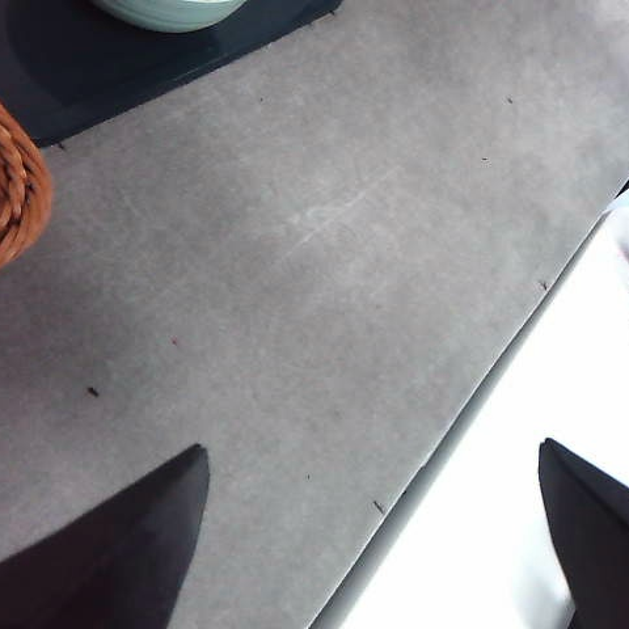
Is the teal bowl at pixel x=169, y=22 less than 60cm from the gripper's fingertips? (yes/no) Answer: Yes.
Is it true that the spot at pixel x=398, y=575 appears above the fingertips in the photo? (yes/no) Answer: No.
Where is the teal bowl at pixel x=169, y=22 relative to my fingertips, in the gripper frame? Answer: 10.6cm to the left / 10.4cm up / 23.3cm forward.
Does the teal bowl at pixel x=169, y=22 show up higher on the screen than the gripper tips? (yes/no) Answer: Yes.
